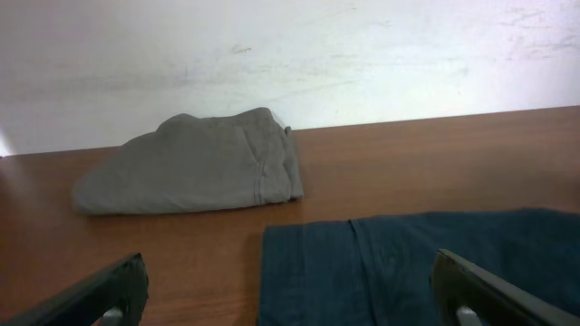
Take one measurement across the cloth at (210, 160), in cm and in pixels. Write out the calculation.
Real size: about 31.4 cm
Opposite edges: (91, 170), (295, 154)
Size in pixels = sqrt((295 - 91)^2 + (170 - 154)^2) = 205 px
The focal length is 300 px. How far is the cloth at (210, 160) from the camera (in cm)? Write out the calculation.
Depth = focal length * real size / size in pixels = 300 * 31.4 / 205 = 46.0 cm
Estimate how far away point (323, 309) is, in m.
0.253
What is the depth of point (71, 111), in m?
0.581
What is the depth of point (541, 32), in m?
0.581
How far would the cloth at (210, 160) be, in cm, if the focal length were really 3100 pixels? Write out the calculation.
Depth = focal length * real size / size in pixels = 3100 * 31.4 / 205 = 474.8 cm
